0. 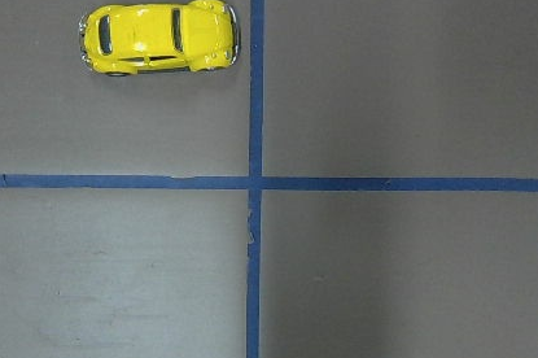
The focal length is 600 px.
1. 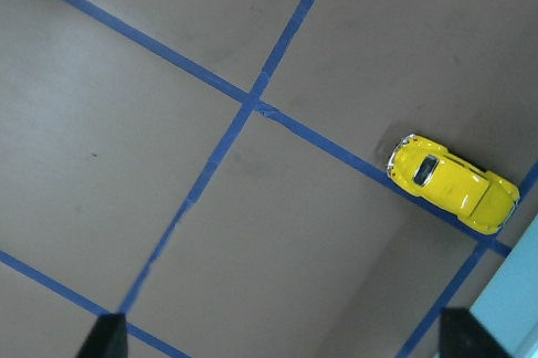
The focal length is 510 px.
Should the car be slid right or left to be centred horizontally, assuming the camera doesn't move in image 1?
left
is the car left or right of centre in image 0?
left
